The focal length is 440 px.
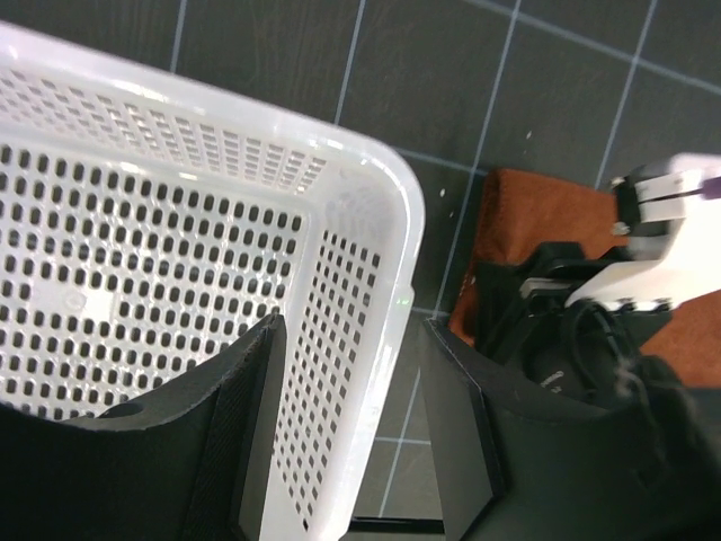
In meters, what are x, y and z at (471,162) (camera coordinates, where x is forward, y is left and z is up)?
(0.316, -0.079, 0.079)

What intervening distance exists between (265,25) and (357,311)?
0.609 feet

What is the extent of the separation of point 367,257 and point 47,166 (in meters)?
0.201

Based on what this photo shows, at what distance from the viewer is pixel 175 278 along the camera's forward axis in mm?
285

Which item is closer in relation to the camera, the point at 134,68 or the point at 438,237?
the point at 134,68

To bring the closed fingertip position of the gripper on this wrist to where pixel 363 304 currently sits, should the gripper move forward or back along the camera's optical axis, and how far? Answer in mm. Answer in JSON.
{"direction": "forward", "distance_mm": 80}

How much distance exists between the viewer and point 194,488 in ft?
0.216

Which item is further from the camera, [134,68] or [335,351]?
[335,351]

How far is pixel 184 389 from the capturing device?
0.085 metres

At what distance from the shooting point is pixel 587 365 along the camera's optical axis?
0.203 meters

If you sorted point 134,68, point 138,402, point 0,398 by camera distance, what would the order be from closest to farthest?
point 138,402
point 134,68
point 0,398

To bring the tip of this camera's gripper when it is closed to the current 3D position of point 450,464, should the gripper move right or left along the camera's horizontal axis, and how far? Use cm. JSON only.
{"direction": "right", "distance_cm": 2.4}

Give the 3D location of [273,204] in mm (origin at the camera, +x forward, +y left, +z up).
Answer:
(289, 58, 45)

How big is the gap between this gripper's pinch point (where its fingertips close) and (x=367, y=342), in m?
0.074

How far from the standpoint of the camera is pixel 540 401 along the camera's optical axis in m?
0.075

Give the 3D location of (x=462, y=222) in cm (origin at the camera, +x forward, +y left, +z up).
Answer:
(32.5, -7.4, 3.7)

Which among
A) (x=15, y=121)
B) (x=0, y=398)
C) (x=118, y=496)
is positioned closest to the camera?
(x=118, y=496)

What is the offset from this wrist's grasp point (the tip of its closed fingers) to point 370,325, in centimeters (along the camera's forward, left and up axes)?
(7.1, -0.8, -0.8)

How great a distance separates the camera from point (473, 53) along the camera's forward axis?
0.300m

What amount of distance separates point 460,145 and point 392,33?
0.285 feet

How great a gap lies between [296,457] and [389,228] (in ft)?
0.511

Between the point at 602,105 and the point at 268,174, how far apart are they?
25.5 centimetres

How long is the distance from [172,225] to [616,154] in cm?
32.9

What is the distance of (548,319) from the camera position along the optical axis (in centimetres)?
21.3

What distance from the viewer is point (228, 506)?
0.082 meters

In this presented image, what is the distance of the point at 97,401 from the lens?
0.289 metres

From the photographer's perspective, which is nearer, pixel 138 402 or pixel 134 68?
pixel 138 402
